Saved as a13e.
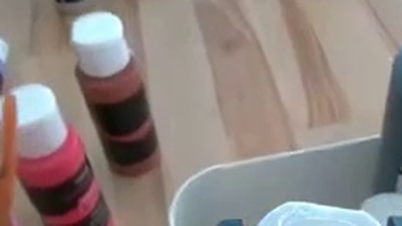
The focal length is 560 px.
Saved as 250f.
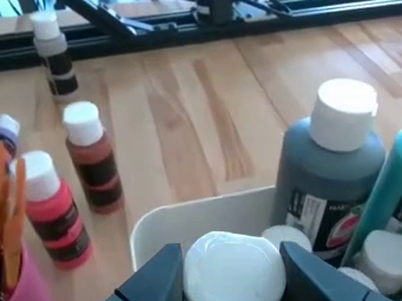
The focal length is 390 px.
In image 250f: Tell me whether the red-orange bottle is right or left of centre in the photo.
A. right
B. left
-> B
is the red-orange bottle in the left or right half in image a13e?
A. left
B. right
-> A
